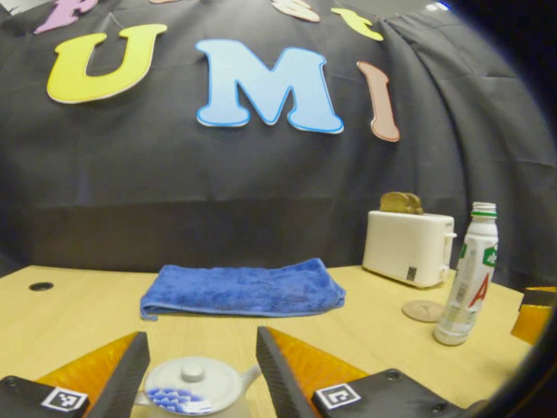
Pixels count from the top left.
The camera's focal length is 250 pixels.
depth excess of the point at 92,281 over the point at 187,313 (cm) = 7
deeper of the point at 207,392 and the point at 288,271 = point at 288,271
depth reading for the point at 140,220 (cm) = 50
